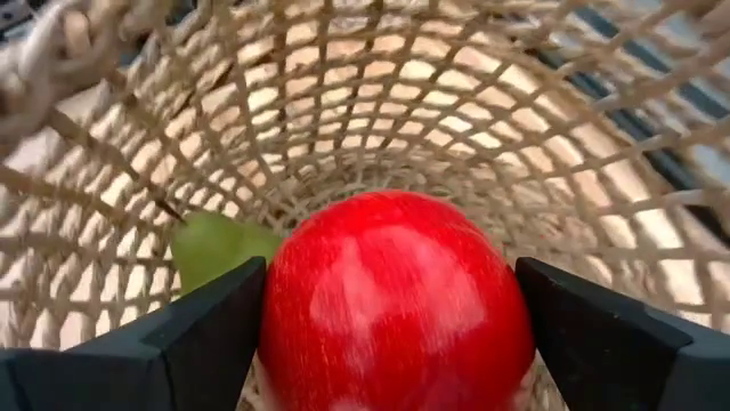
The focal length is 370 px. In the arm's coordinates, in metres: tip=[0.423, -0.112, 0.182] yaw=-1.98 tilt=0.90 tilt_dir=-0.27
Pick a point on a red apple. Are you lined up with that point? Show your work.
Red apple: pixel (392, 303)
Where the gripper would land if it went straight down: (398, 272)
Gap right in the image ≈ 0.001 m
Gap up in the image ≈ -0.017 m
Image right, in the arm's axes = (cos(yaw), sin(yaw)) = (cos(-1.98), sin(-1.98)) = (-0.398, -0.917)
Image up, in the arm's axes = (-sin(yaw), cos(yaw)) = (0.917, -0.398)
Move = gap right × image right + gap up × image up = 0.001 × (-0.398, -0.917) + (-0.017) × (0.917, -0.398) = (-0.016, 0.006) m
Goal = tip + move = (0.423, -0.112) + (-0.016, 0.006) = (0.407, -0.106) m
Length of the move = √((-0.016)² + 0.006²) = 0.017 m
Lined up (within 0.02 m)? 0.017 < 0.02, so yes
